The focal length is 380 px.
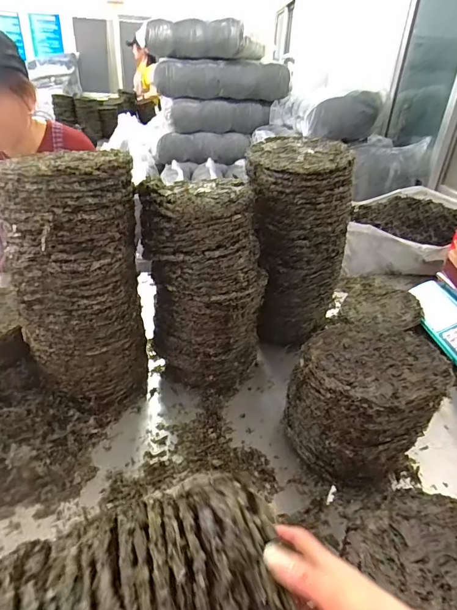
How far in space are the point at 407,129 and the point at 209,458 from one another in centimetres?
255.2

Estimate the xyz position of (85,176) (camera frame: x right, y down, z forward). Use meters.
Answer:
(-0.201, -0.180, 0.539)

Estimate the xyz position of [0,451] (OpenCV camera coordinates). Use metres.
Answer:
(-0.351, 0.226, 0.591)

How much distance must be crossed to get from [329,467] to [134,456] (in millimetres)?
318

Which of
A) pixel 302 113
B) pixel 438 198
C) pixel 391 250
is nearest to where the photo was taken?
pixel 391 250

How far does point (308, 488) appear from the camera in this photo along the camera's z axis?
0.611 meters

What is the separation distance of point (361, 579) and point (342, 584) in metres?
0.024

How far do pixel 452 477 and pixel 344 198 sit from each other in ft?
1.723

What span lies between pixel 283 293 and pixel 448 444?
42.4cm

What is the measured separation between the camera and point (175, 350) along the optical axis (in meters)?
0.747

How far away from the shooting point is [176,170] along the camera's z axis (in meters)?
2.567

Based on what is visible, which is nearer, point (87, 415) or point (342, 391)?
point (342, 391)

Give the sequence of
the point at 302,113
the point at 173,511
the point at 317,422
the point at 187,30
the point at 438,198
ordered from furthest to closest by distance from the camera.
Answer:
the point at 187,30 → the point at 302,113 → the point at 438,198 → the point at 317,422 → the point at 173,511

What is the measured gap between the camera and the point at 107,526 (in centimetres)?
34.7

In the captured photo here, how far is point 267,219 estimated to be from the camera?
0.747 metres

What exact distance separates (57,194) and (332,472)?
0.583m

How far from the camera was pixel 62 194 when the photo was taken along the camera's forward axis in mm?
532

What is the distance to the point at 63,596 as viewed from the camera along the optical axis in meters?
0.286

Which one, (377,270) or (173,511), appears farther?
(377,270)

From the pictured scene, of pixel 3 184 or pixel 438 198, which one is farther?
pixel 438 198

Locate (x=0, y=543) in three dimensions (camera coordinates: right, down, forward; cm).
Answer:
(-30.5, 31.8, 51.4)

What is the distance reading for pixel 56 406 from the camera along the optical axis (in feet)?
2.246

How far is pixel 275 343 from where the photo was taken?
93.5 cm
